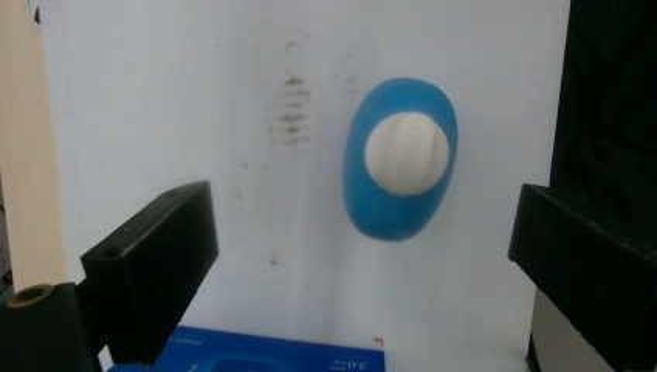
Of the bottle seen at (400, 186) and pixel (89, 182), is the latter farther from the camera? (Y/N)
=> Y
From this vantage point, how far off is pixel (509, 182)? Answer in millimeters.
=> Around 307 millimeters.
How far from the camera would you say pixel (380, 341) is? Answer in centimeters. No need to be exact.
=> I'd say 34 centimeters.
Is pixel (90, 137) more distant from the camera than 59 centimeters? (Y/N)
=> N
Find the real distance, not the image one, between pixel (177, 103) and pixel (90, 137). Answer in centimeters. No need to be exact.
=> approx 11 centimeters
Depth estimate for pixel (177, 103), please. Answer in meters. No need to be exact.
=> The camera is 0.33 meters from pixel (177, 103).
